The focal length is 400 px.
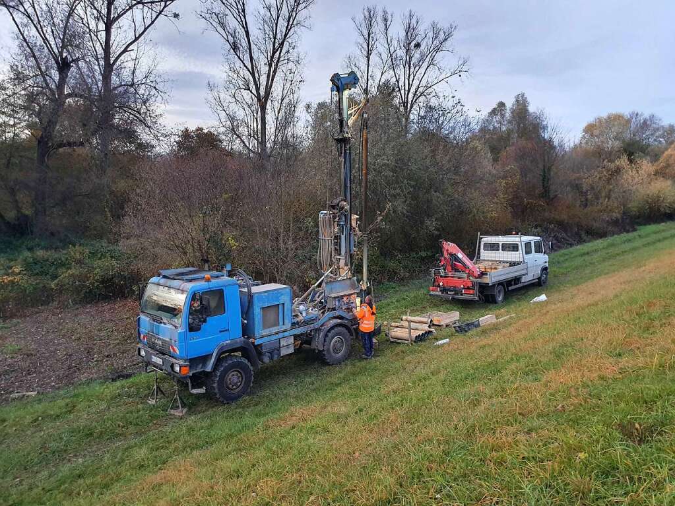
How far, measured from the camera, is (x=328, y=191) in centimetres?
1567

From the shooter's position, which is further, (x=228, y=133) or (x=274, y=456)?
(x=228, y=133)

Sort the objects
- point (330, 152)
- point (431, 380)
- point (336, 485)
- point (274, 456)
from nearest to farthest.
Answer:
point (336, 485) → point (274, 456) → point (431, 380) → point (330, 152)

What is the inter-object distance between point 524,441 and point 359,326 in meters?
5.68

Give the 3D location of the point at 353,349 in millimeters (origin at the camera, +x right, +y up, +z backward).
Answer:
(385, -2352, -9774)

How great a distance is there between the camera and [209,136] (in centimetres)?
2559

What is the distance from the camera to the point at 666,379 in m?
4.03

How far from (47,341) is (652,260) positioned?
21.2 m

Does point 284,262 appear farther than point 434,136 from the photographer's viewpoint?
No

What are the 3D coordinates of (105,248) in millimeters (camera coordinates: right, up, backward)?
(-10393, 210, -18071)

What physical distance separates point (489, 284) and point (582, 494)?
35.4 ft

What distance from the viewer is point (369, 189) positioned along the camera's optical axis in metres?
18.3

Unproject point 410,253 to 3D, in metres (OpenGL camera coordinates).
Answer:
(3.80, 0.00, -20.89)

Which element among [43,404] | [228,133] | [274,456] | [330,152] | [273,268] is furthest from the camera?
[228,133]

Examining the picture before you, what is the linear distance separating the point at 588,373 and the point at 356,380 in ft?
13.1

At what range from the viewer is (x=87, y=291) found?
1505 cm

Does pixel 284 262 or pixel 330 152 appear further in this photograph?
pixel 330 152

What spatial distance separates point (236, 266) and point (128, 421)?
24.5 feet

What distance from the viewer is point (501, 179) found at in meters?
30.0

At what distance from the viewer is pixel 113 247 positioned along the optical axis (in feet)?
58.8

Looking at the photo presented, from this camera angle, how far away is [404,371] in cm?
745

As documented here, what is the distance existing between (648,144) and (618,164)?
50.7 feet

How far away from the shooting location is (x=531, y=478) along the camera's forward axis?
3.00 meters
